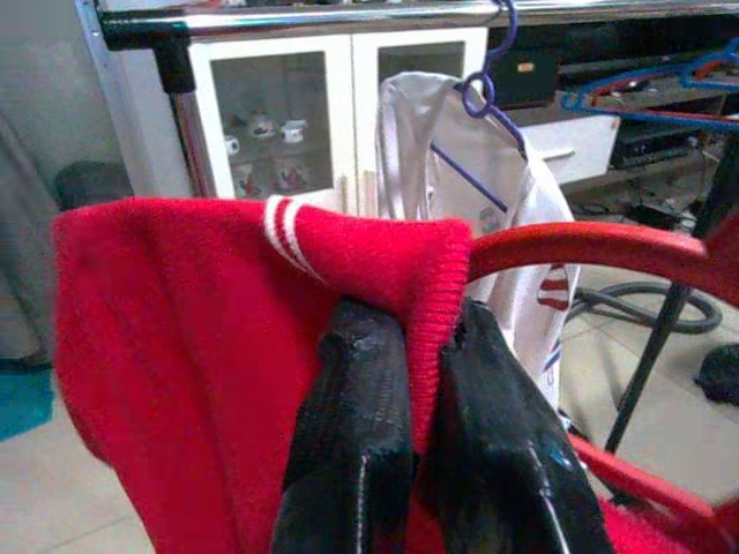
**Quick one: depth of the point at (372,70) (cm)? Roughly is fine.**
102

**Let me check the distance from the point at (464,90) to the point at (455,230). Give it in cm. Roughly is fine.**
45

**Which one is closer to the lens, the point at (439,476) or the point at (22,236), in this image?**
point at (439,476)

